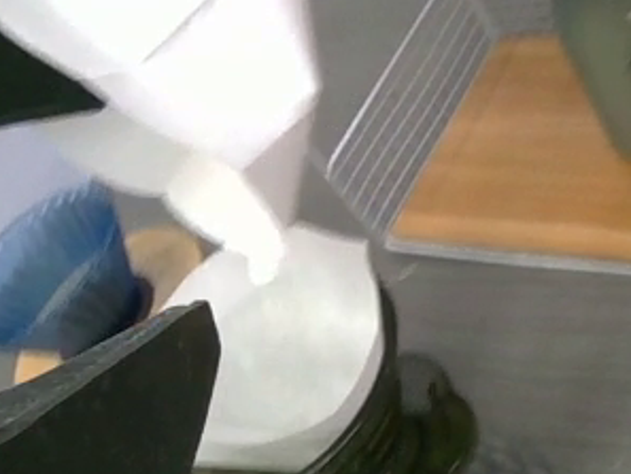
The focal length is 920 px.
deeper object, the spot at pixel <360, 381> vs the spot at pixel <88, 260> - the spot at pixel <88, 260>
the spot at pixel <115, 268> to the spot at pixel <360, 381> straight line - 203 millimetres
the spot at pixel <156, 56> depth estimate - 264 millimetres
